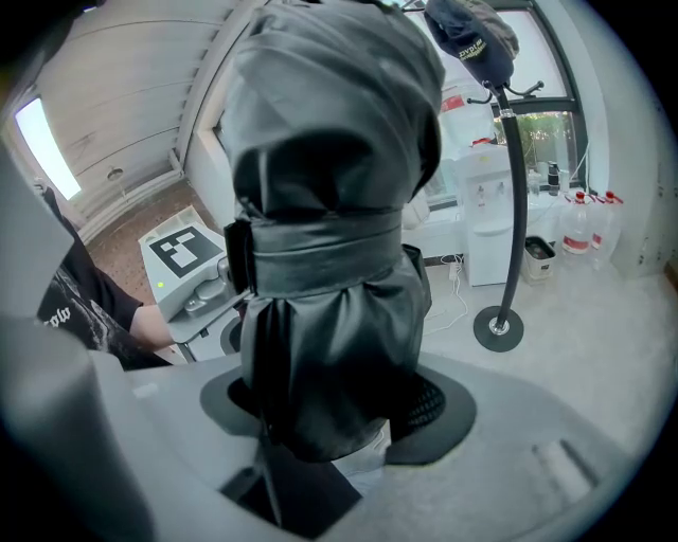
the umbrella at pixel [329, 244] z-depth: 6.2 cm
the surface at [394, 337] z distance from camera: 6.5 cm
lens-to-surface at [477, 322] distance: 72.0 cm
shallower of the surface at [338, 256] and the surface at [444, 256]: the surface at [338, 256]
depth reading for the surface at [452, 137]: 55.2 cm
